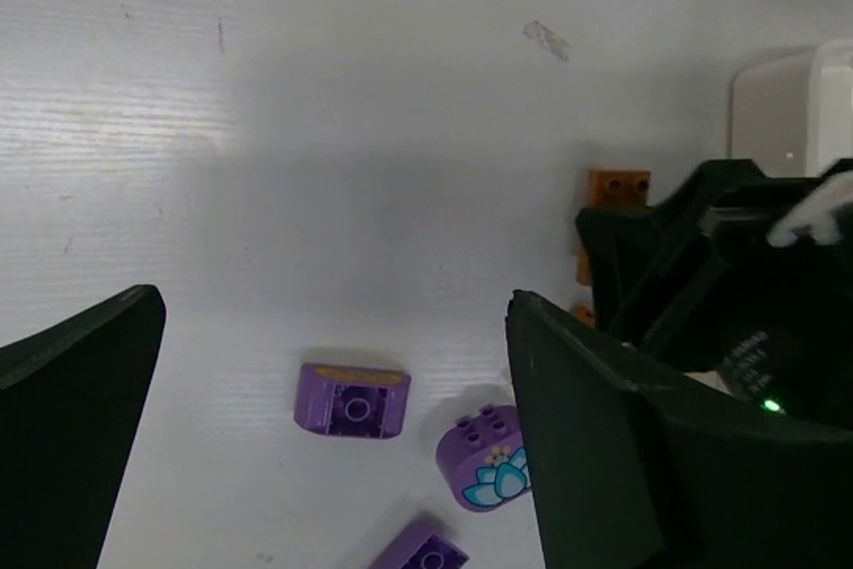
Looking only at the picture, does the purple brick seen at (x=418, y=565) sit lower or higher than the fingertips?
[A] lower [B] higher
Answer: A
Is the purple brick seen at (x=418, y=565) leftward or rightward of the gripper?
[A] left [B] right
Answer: B
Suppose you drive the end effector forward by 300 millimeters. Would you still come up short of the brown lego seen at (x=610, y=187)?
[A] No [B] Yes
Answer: A
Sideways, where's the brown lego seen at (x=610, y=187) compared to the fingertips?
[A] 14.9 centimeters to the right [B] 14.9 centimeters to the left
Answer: A
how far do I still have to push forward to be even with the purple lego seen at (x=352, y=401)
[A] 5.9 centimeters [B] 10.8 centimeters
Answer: A
